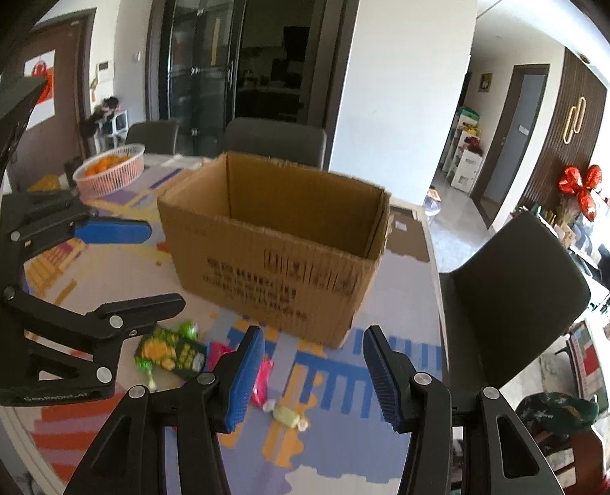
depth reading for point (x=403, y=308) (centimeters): 33.6
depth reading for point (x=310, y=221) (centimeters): 34.8
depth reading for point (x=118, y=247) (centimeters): 36.8
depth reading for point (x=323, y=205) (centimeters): 32.5
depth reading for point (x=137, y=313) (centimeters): 10.1
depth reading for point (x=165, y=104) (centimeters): 150.9
